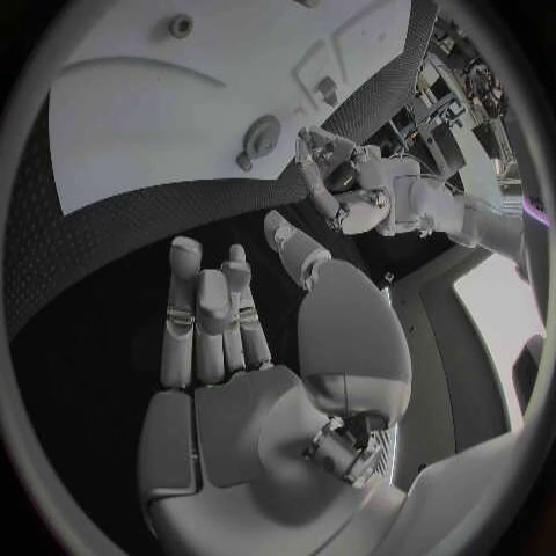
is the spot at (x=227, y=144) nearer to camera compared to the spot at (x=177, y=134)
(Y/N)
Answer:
N
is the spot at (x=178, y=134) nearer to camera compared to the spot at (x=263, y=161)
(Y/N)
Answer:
Y
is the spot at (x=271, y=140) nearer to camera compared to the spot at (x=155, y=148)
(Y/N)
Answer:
N
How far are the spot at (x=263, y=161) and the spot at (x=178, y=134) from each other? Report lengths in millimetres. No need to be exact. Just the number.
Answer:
181
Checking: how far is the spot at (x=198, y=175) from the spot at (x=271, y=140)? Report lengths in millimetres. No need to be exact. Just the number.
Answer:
113
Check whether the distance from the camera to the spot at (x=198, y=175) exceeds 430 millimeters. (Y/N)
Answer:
N
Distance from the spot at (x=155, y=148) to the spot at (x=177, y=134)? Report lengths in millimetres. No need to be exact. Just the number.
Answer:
24
